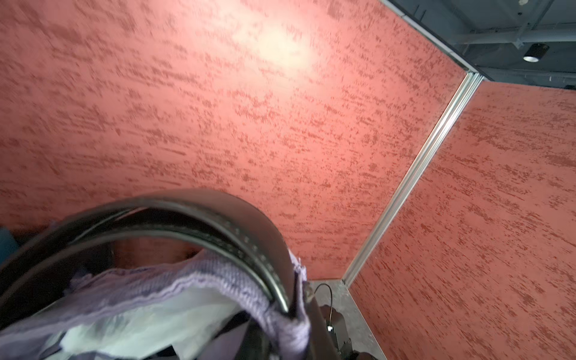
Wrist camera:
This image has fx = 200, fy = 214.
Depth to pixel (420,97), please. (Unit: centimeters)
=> about 64.4 centimeters
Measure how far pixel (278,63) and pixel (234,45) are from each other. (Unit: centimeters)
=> about 10.1 centimeters
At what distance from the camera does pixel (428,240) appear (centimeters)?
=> about 73.3 centimeters
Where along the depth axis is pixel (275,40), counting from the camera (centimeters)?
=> about 44.5 centimeters
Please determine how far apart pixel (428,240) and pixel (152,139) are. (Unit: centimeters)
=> about 92.0 centimeters
